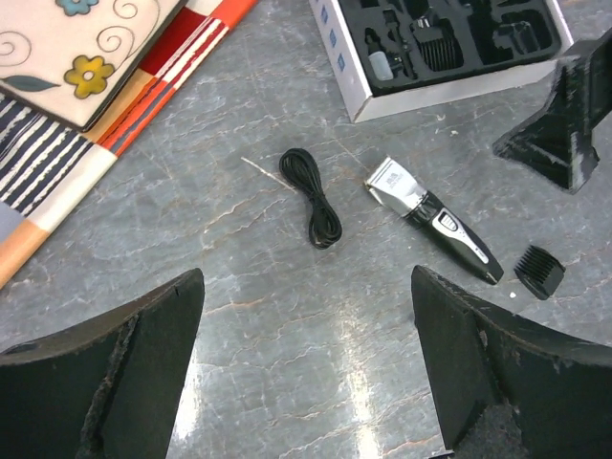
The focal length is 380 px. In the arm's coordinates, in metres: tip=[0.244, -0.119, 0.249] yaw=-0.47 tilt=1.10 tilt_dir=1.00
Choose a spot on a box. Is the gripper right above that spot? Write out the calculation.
Box: at (364, 105)
Spot straight below the gripper: (266, 298)
Gap right in the image ≈ 0.094 m
Gap up in the image ≈ 0.196 m
Image right, in the arm's axes = (cos(yaw), sin(yaw)) = (cos(-0.47), sin(-0.47)) = (0.892, -0.453)
Image up, in the arm's axes = (-sin(yaw), cos(yaw)) = (0.453, 0.892)
Move = gap right × image right + gap up × image up = 0.094 × (0.892, -0.453) + 0.196 × (0.453, 0.892) = (0.173, 0.132) m
Target = tip + move = (0.244, -0.119) + (0.173, 0.132) = (0.417, 0.013) m
Distance to move = √(0.173² + 0.132²) = 0.218 m
Lined up (within 0.02 m)? 0.218 ≥ 0.02, so no
